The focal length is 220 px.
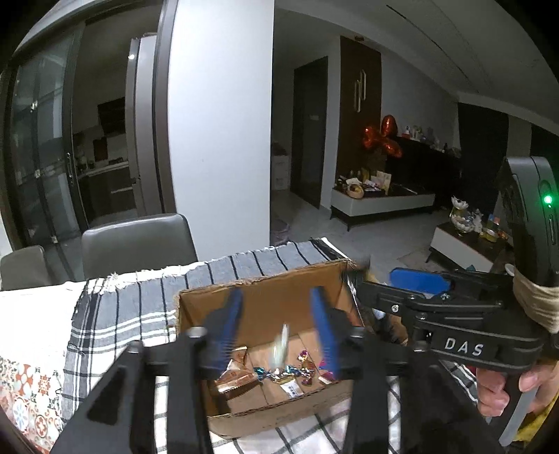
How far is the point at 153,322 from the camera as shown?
1.135 ft

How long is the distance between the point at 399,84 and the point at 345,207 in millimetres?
2075

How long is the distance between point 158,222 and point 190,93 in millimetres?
830

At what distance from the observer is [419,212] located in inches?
115.18

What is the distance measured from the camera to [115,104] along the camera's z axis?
2061mm

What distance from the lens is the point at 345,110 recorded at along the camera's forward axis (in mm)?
2023

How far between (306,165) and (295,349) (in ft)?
9.809

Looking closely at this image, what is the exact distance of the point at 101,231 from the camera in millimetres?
468

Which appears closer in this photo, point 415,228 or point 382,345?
point 382,345

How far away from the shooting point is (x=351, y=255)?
190.3 cm

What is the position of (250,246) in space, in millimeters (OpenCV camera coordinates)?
(-185, 59, 1504)

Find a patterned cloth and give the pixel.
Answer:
(24, 388)

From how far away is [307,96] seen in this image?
8.339ft

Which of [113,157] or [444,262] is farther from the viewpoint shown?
[113,157]

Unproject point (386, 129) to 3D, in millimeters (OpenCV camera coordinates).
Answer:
(1383, -1362, 2210)

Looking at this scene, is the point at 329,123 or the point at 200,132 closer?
the point at 200,132

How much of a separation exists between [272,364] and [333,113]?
258.1cm

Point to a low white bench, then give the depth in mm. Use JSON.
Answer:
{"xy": [381, 203], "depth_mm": 2311}

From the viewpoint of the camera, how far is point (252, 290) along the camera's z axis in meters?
0.251
